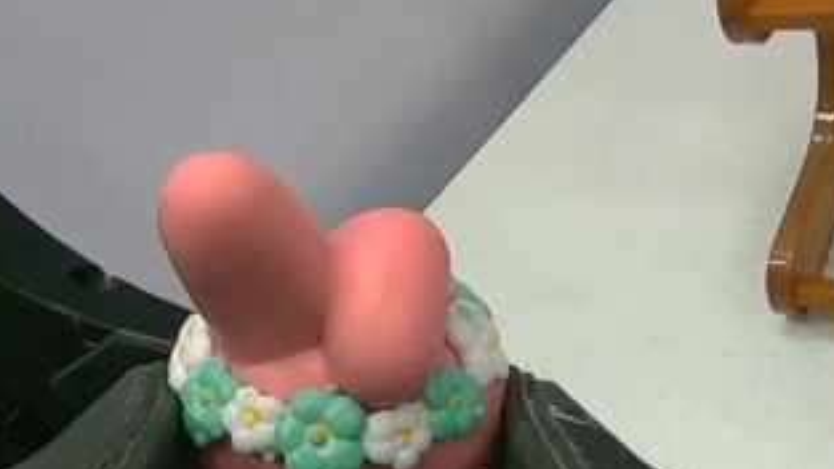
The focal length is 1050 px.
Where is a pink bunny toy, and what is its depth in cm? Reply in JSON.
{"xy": [339, 374], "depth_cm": 12.0}
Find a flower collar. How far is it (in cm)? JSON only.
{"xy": [321, 435], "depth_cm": 12.0}
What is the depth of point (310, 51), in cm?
61.9
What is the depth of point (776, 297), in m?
0.468
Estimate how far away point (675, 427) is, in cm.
48.2
